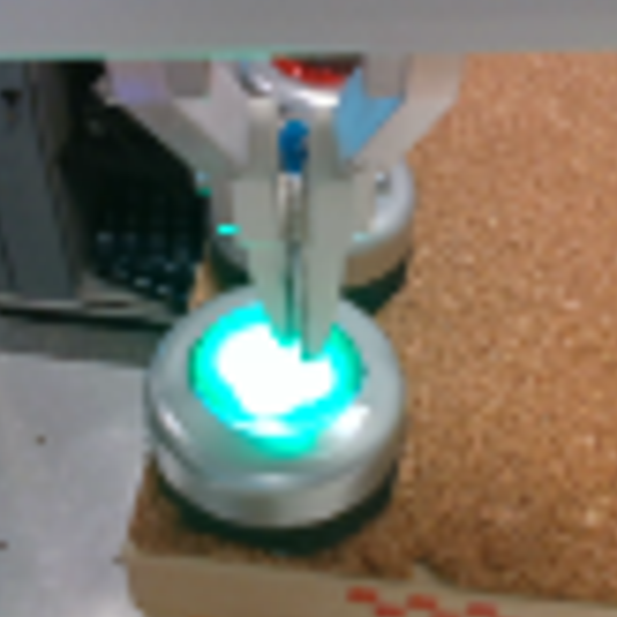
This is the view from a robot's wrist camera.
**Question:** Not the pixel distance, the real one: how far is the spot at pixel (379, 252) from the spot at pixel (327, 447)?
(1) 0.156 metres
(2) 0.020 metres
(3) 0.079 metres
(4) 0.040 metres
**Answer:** 3

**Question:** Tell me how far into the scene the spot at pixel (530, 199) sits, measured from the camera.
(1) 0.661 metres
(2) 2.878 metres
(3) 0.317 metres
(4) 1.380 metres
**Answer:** 3

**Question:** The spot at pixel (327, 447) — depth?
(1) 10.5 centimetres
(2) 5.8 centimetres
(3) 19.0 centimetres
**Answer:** 3

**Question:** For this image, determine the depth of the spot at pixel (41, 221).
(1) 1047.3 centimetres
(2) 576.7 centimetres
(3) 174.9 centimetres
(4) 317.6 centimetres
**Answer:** 3

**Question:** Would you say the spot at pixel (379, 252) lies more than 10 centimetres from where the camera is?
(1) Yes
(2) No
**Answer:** 1

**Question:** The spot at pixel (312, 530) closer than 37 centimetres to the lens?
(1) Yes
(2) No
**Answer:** 1

